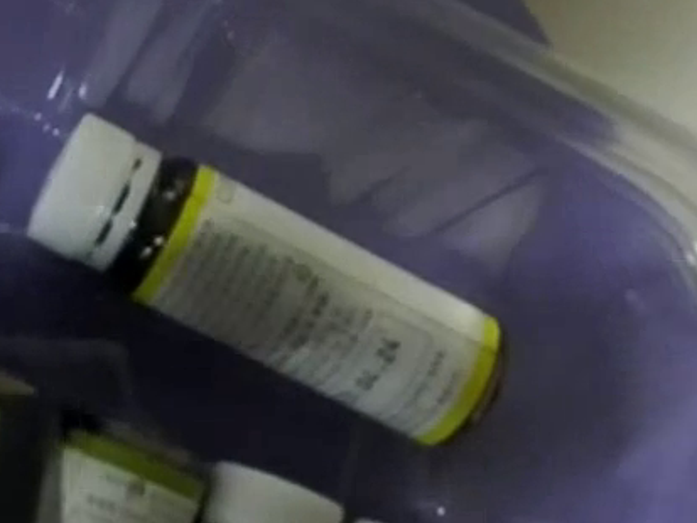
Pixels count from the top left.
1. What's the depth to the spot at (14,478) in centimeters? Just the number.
12.5
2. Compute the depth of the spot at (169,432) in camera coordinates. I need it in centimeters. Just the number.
20.4
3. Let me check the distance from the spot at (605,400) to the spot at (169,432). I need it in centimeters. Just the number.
8.3
